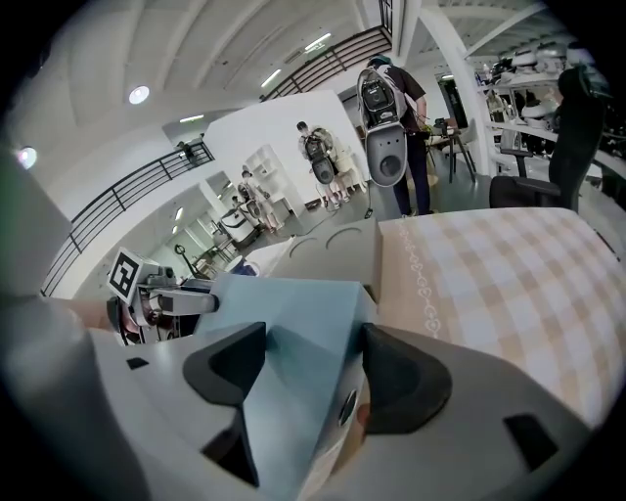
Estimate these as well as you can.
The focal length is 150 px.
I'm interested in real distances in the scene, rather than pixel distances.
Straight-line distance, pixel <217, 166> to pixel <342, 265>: 5765 millimeters.
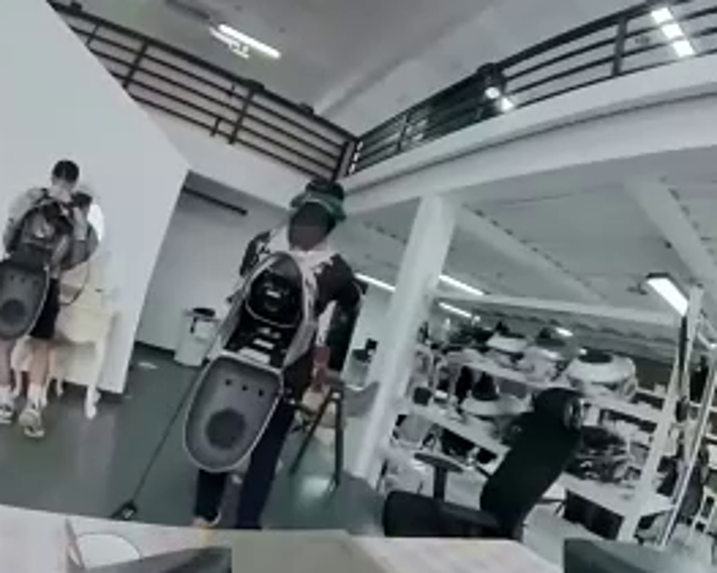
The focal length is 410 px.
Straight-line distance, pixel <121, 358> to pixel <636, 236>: 4477 millimeters.
